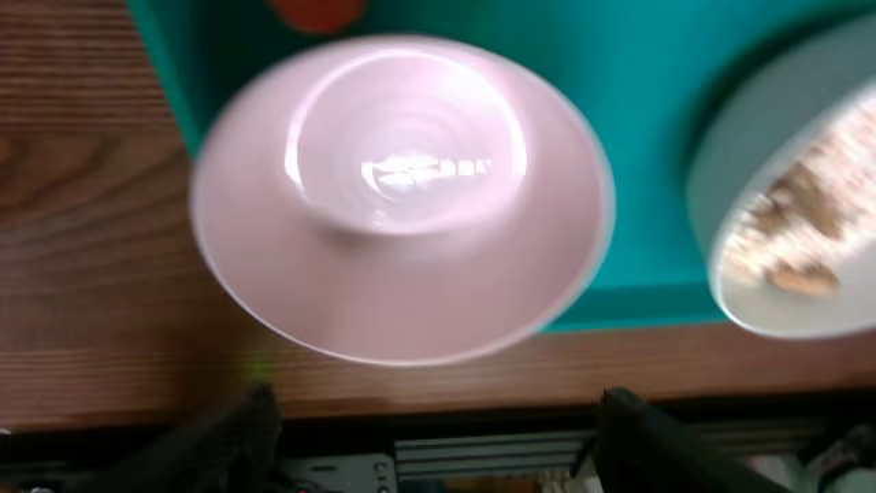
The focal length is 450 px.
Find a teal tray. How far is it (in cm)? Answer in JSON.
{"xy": [646, 59], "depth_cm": 14.9}
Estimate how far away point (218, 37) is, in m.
0.14
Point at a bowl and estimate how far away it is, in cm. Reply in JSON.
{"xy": [403, 186], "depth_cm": 17.4}
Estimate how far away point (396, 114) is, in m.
0.15
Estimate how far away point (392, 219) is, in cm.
18.5
